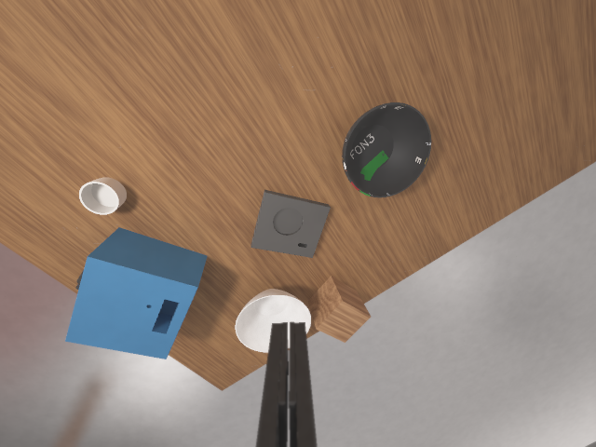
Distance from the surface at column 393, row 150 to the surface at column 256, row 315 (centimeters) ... 26.6
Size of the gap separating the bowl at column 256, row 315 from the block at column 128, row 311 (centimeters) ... 5.5
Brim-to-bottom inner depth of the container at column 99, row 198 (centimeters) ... 1.6
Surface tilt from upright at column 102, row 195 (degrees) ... 90
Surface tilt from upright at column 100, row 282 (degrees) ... 90
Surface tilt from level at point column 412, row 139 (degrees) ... 58
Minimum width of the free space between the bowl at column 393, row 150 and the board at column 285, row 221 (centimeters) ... 4.0
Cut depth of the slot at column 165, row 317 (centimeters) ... 2.7
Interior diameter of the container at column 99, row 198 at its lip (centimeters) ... 2.9
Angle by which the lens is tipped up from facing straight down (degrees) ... 26
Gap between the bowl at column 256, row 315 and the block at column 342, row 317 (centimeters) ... 0.7
